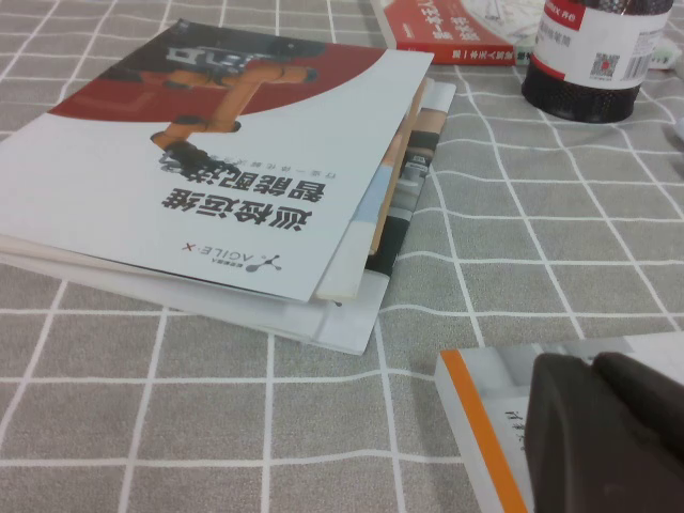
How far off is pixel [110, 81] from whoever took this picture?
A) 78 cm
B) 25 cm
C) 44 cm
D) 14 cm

C) 44 cm

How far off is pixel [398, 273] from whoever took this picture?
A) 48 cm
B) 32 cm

B) 32 cm

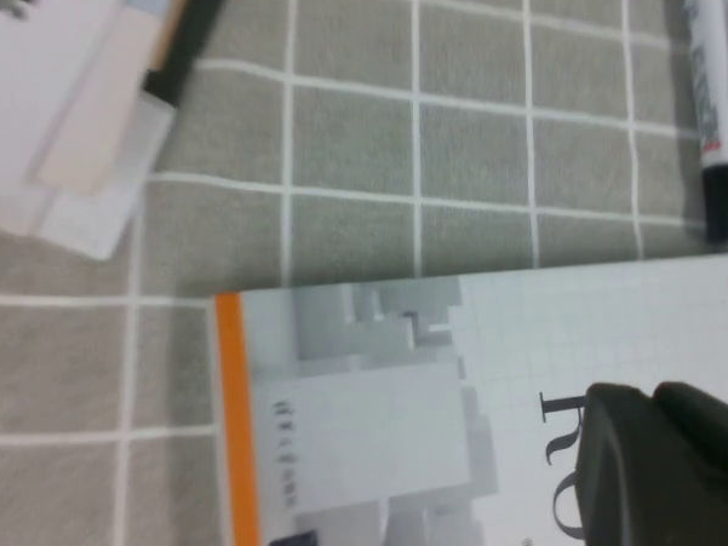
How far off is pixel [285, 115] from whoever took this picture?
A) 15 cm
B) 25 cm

B) 25 cm

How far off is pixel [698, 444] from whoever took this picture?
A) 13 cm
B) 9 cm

B) 9 cm

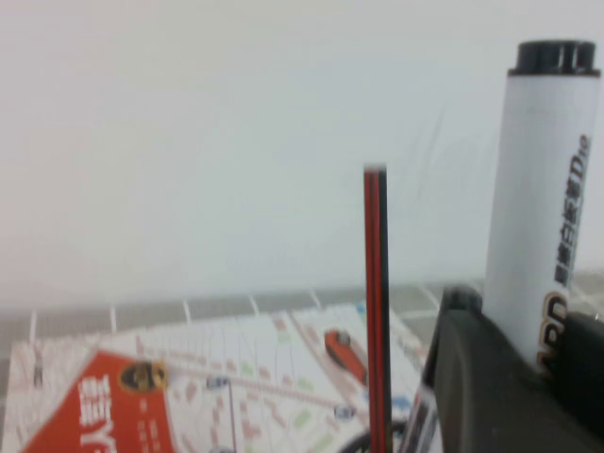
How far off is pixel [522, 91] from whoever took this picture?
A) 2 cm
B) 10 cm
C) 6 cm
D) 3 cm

B) 10 cm

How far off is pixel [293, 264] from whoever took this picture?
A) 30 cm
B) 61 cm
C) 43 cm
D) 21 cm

C) 43 cm

